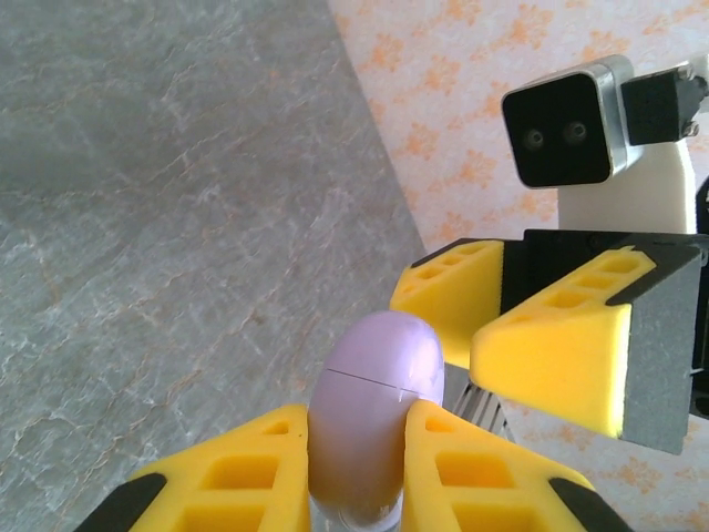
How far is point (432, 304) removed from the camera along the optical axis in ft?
0.527

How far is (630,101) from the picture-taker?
151 millimetres

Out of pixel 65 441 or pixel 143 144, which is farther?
pixel 143 144

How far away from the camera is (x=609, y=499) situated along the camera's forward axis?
65.8 cm

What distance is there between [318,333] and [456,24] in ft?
1.562

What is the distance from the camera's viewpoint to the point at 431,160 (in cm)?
65.6

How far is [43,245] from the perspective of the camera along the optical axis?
0.735 feet

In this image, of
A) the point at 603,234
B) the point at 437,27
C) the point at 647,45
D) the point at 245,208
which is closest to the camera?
the point at 603,234

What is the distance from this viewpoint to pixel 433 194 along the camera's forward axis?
66.7 cm

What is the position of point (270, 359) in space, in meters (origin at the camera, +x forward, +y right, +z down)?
(0.330, -0.059, 0.070)

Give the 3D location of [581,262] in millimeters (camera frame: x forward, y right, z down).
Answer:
(172, 92, -2)

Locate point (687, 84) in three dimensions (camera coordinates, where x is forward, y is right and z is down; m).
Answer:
(0.144, 0.113, -0.061)

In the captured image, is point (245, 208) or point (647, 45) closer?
point (245, 208)

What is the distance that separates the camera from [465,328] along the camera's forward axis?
0.171 metres

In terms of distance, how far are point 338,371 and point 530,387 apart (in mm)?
56

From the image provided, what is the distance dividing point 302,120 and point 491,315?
352mm

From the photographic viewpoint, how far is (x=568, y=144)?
16.5 centimetres

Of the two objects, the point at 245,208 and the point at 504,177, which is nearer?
the point at 245,208

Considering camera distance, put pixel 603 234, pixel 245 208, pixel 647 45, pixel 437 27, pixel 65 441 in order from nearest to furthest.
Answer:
1. pixel 603 234
2. pixel 65 441
3. pixel 245 208
4. pixel 647 45
5. pixel 437 27

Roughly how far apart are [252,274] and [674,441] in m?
0.278

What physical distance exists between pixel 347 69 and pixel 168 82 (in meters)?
0.328

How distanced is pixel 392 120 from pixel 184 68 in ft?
1.267

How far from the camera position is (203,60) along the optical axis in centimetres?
36.3
